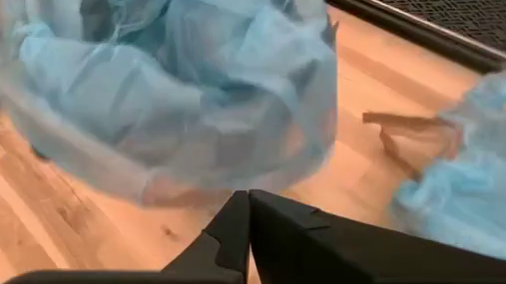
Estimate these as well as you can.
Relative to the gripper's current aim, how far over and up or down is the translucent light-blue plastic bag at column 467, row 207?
171 millimetres right, 67 millimetres down
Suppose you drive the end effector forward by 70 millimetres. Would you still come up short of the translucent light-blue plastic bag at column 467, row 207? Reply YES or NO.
YES
